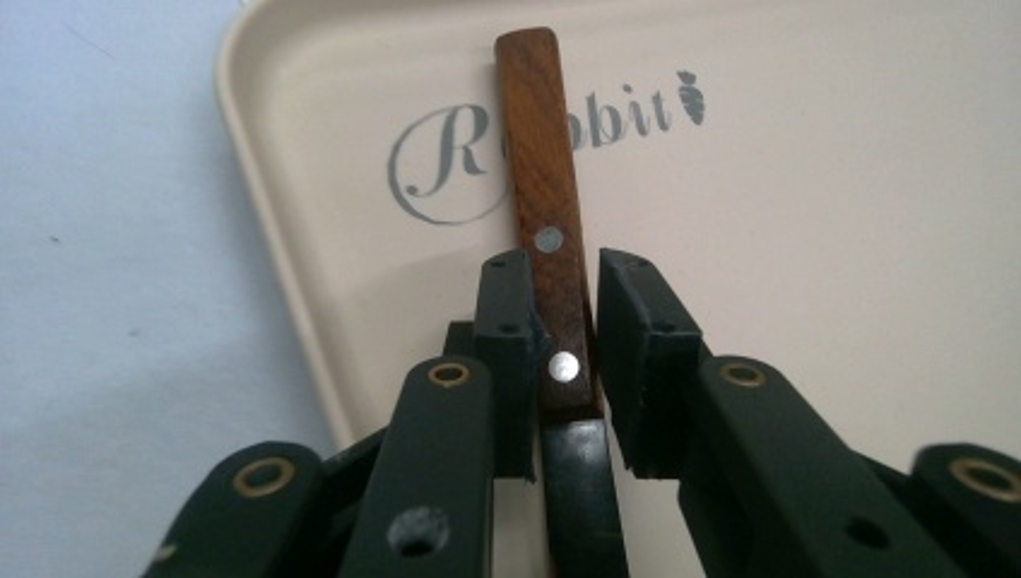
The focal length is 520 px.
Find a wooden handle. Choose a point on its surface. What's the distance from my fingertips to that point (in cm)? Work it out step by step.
Where the fingertips would meet: at (556, 298), depth ≈ 11.2 cm
Wooden handle: at (540, 162), depth ≈ 10.7 cm
Forward = object depth − fingertip depth = 10.7 − 11.2 = -0.5 cm
Right of the fingertips ≈ -0.4 cm
Down from the fingertips ≈ -2.8 cm
Total distance = √(forward² + right² + down²) = √((-0.5)² + (-0.4)² + (-2.8)²) = 2.9 cm
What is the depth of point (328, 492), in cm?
6.1
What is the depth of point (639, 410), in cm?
7.8
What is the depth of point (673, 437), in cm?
7.9
